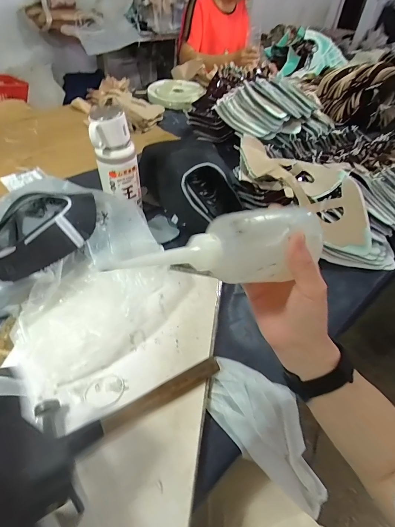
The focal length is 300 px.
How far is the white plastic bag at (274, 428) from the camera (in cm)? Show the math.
Endpoints: (211, 388), (327, 495)
True size ≈ 24.1 cm
Size in the image = √((327 - 211)² + (495 - 388)²) = 158 px
Depth = focal length · true size / size in the image = 300 · 24.1 / 158 = 45.8 cm
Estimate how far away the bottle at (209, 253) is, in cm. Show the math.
Endpoints: (100, 264), (320, 253)
True size ≈ 17.8 cm
Size in the image = √((320 - 100)² + (264 - 253)²) = 220 px
Depth = focal length · true size / size in the image = 300 · 17.8 / 220 = 24.3 cm
